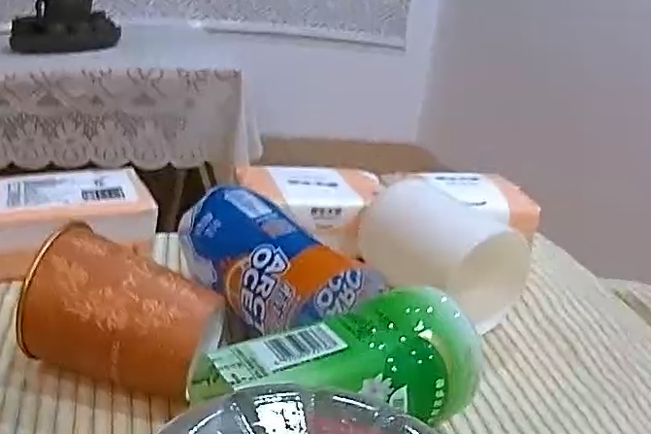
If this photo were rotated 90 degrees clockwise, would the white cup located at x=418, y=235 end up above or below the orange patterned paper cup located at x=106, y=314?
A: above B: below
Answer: B
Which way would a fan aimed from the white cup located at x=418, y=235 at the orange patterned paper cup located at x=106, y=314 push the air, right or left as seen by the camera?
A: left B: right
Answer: A
